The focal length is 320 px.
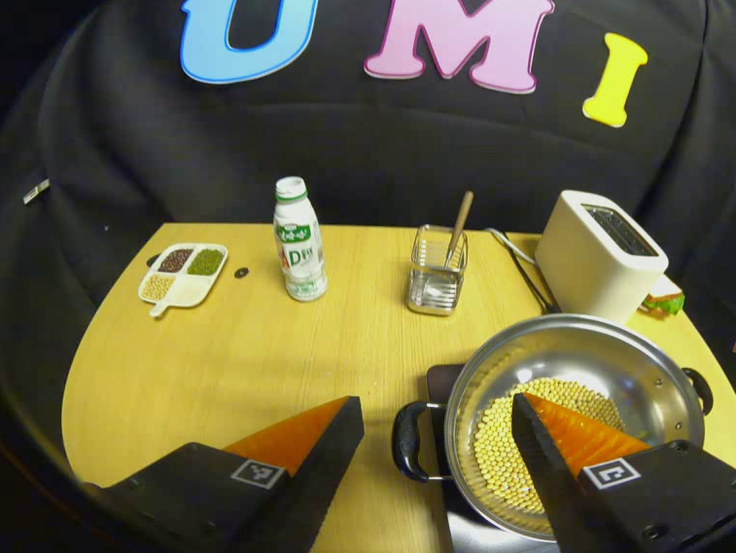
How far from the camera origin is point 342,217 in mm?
681

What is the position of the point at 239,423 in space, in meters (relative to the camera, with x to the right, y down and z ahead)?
(-0.162, 0.197, 0.312)

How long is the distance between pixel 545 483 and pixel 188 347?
46.4cm

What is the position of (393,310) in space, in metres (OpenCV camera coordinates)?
(0.037, 0.057, 0.464)

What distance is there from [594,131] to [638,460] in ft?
2.445

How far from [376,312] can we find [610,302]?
342 millimetres

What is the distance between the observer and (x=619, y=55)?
329 millimetres

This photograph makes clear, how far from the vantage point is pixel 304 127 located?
532mm

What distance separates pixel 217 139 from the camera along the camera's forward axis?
532 millimetres

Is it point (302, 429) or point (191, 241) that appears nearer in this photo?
point (302, 429)

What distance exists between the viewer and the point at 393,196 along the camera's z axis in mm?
639

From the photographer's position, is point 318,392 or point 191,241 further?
point 191,241

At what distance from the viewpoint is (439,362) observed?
381 millimetres

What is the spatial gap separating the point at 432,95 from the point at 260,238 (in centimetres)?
47.1

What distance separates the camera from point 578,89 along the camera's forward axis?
1.382 feet

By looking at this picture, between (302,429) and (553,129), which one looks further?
(553,129)

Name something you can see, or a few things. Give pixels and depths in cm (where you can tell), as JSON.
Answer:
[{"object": "wire utensil holder", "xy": [437, 271]}, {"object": "steel pot", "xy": [589, 361], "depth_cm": 27.8}, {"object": "wooden table", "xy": [200, 371], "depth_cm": 36.8}, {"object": "milk bottle", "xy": [297, 240], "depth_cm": 40.3}]

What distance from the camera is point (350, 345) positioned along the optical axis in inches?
16.24
